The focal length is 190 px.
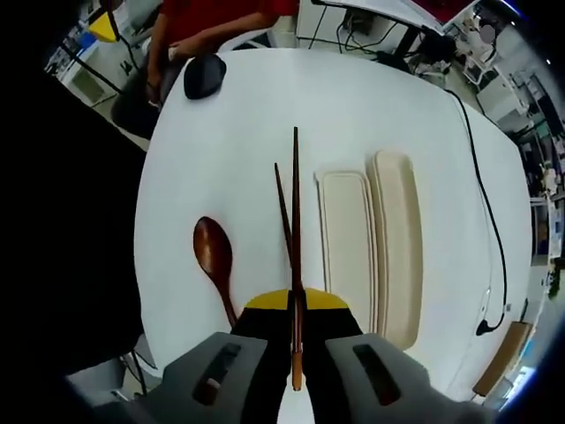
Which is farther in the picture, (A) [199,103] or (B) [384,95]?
(B) [384,95]

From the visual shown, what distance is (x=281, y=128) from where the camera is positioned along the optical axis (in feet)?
0.675

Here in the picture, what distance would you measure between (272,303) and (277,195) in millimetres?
120

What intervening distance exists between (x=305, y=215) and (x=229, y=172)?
0.094 m

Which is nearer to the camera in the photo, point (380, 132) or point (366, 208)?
point (366, 208)

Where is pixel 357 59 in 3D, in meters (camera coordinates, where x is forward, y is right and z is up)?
(0.243, 0.119, 0.267)

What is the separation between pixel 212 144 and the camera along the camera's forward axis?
19.8cm

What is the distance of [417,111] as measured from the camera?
23.0cm

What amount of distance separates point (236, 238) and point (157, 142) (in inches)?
6.87

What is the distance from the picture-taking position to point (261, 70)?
0.224 metres

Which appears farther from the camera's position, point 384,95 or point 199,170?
point 384,95

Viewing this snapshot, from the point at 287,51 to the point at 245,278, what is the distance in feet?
1.130

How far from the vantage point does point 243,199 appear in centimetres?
18.8

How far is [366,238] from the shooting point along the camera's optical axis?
0.611 ft

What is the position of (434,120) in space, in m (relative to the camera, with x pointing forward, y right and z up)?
(0.231, 0.255, 0.154)

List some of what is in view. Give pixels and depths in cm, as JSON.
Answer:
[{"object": "cream cutlery case", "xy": [346, 247], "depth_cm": 18.4}, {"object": "brown wooden spoon", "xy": [214, 254], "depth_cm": 16.2}]

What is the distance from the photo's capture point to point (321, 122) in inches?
8.29

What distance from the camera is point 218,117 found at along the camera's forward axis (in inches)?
8.07
